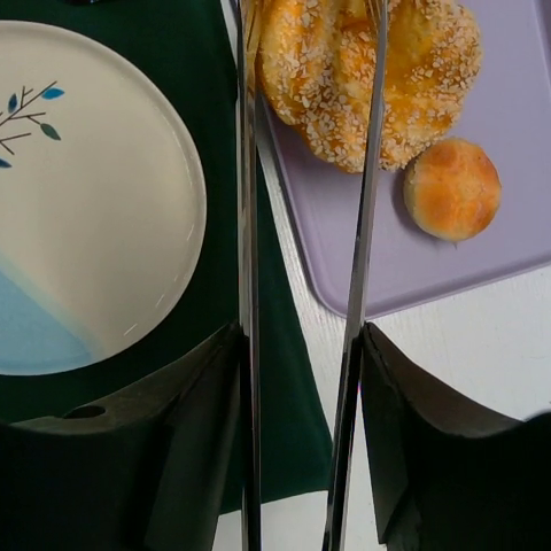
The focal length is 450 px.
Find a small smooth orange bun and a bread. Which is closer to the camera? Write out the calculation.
Small smooth orange bun: at (451, 183), depth ≈ 28.6 cm
Bread: at (318, 43), depth ≈ 20.7 cm
Compare the depths: 20.7 < 28.6
Closer: bread
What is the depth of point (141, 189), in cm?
28.0
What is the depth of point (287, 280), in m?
0.300
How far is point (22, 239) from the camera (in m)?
0.273
